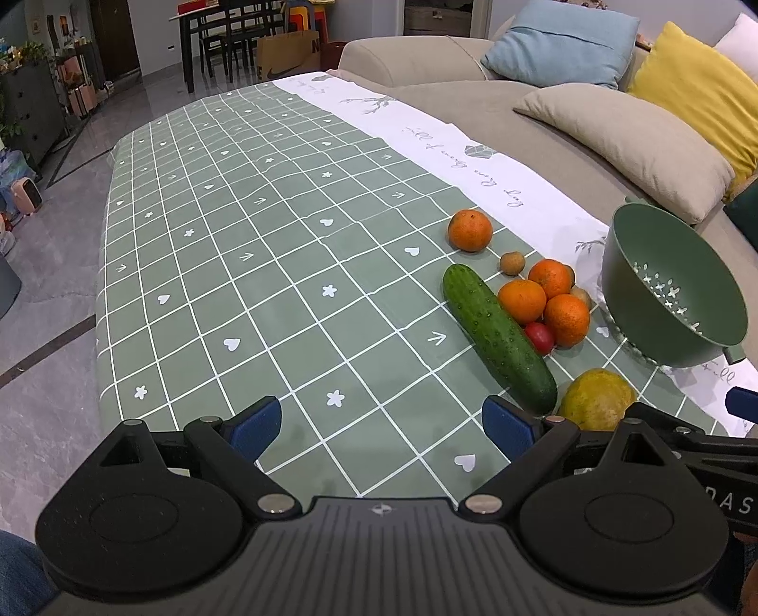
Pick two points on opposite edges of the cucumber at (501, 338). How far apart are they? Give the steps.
Actual span ≈ 3.9 cm
Edge pixels: (479, 354), (519, 326)
Span in the image = √((519 − 479)² + (354 − 326)²) = 49 px
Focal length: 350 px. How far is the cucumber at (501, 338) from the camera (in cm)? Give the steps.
Distance from the camera = focal length × actual span ÷ span in the image = 350 × 3.9 ÷ 49 = 27.9 cm
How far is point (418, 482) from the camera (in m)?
0.224
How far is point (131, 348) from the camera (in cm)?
28.3
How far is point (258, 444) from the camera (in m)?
0.117
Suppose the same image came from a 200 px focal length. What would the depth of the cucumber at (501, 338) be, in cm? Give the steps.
Distance from the camera = focal length × actual span ÷ span in the image = 200 × 3.9 ÷ 49 = 15.9 cm
